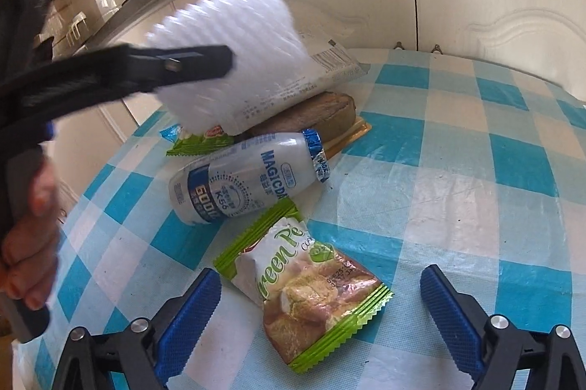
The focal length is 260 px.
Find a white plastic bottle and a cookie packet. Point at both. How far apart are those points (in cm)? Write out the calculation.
White plastic bottle: pixel (243, 178), depth ≈ 13.3 cm
Cookie packet: pixel (315, 295), depth ≈ 10.3 cm
Gap in the image plane ≈ 6.5 cm
Depth gap = 13.3 - 10.3 = 3.0 cm
Total distance = sqrt(gap in the image plane^2 + depth gap^2) = sqrt(6.5^2 + 3.0^2) = 7.2 cm
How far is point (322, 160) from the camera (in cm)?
14.1
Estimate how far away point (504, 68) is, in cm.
24.1
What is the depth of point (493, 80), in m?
0.225
